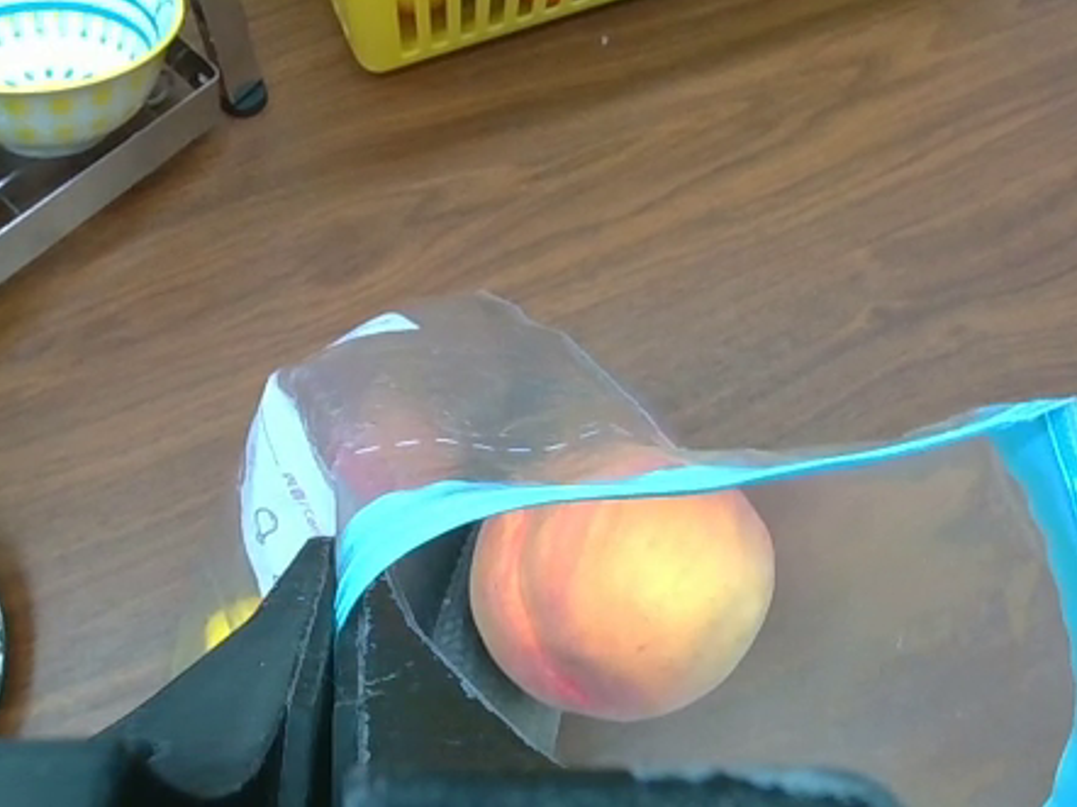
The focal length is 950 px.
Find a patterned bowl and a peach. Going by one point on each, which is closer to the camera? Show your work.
Patterned bowl: at (35, 37), depth ≈ 42.0 cm
Peach: at (620, 608), depth ≈ 23.1 cm
Depths: 23.1 < 42.0
Answer: peach
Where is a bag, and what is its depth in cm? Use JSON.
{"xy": [939, 647], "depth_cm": 36.2}
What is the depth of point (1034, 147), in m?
0.438
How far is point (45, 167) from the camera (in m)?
0.414
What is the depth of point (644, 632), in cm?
23.0
